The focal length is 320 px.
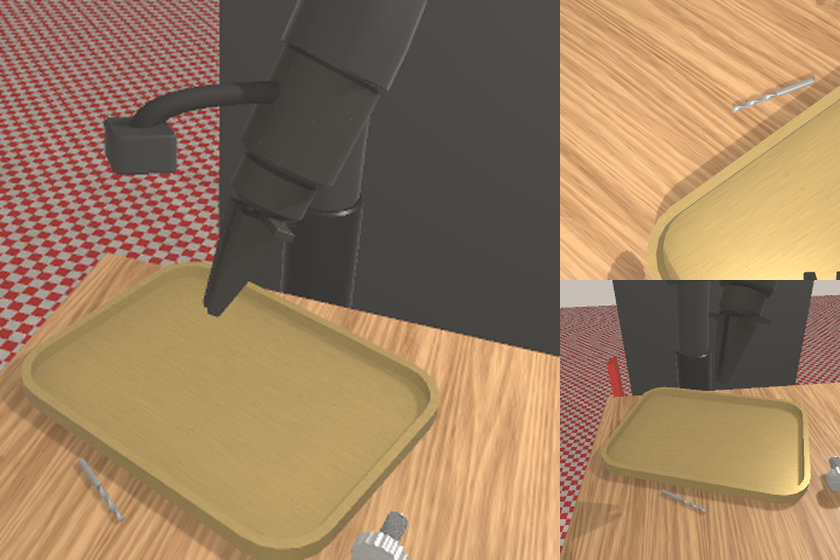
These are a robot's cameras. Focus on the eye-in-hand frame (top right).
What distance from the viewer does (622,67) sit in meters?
0.296

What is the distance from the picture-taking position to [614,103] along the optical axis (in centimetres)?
29.6

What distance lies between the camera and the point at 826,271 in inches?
9.25

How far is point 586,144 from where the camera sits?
30.3 centimetres

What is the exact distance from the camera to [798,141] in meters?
0.245

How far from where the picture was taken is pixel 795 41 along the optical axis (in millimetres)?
251

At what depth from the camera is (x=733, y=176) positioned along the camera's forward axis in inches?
10.19

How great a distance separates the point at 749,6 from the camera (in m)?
0.263

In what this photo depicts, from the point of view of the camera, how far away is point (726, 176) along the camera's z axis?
0.247m
